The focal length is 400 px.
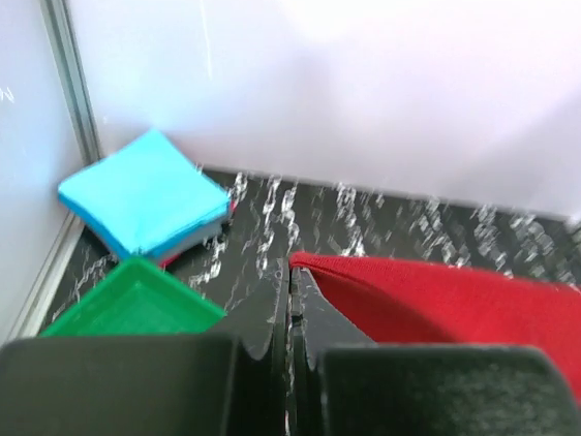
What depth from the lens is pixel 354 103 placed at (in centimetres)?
76.2

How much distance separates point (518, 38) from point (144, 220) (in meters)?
0.69

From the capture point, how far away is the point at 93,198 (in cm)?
68.3

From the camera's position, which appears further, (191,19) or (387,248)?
(387,248)

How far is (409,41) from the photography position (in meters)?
0.67

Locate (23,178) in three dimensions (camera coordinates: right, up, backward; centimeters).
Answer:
(-40.1, 6.0, -60.7)

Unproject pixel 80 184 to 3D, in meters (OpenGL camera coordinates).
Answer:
(-0.364, 0.058, -0.699)

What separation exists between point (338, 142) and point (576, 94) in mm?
453

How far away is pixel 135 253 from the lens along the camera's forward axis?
2.105ft

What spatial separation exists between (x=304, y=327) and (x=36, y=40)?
691 millimetres

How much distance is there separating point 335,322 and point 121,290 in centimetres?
62.1

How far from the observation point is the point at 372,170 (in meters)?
0.90

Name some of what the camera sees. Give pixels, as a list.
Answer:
- cloth (462,304)

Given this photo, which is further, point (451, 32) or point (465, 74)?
point (465, 74)

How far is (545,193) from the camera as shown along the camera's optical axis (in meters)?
0.95

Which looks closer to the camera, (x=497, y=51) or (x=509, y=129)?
(x=497, y=51)

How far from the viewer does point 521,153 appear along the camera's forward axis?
0.85 meters

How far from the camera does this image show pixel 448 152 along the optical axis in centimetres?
85.0
